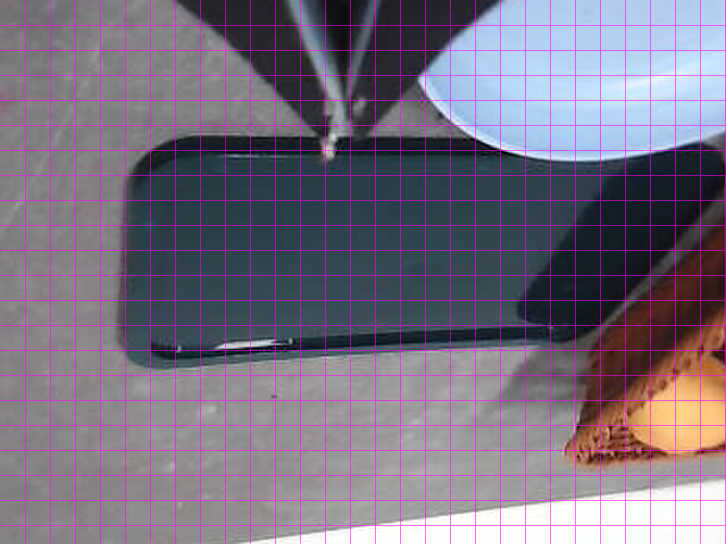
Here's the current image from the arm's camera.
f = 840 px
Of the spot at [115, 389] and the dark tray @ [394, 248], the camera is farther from the spot at [115, 389].
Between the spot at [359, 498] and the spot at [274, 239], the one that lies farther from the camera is the spot at [359, 498].
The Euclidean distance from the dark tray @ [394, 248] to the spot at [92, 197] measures 14 cm.
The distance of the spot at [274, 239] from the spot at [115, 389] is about 15 cm.
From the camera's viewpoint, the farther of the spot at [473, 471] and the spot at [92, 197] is the spot at [473, 471].
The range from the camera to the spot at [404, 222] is 37 cm.
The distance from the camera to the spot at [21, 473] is 51 cm.
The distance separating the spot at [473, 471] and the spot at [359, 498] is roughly 10 cm.
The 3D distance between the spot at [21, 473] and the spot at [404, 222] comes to 30 cm.
